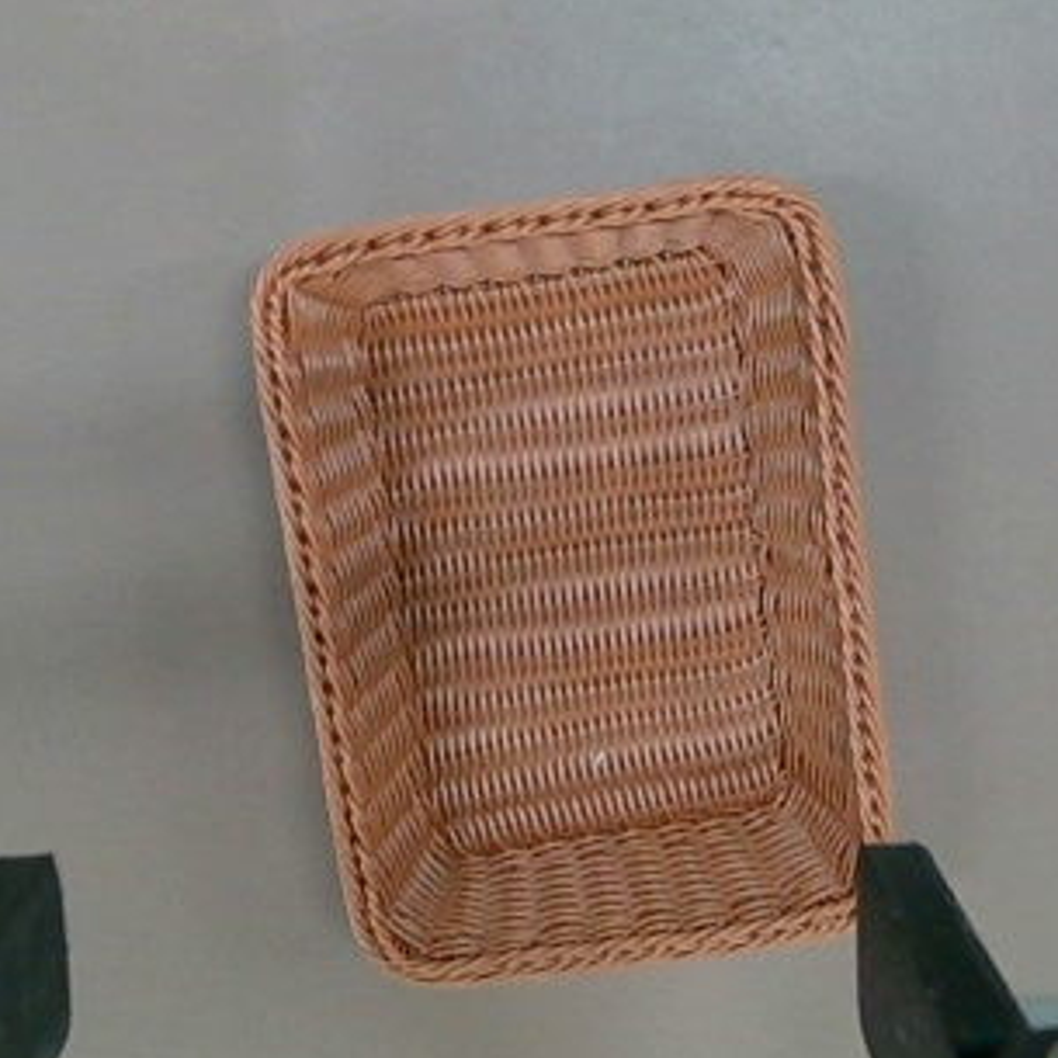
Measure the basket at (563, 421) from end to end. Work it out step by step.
Actual size ≈ 31.9 cm
Edges: (533, 206), (634, 962)
Size in the image = √((634 - 533)² + (962 - 206)²) = 763 px
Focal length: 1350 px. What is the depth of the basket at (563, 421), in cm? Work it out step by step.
Depth = focal length × actual size / size in the image = 1350 × 31.9 / 763 = 56.4 cm
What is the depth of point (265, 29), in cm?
57.2
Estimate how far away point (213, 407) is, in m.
0.60
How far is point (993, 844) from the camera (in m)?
0.62
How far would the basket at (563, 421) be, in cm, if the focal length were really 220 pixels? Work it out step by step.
Depth = focal length × actual size / size in the image = 220 × 31.9 / 763 = 9.2 cm
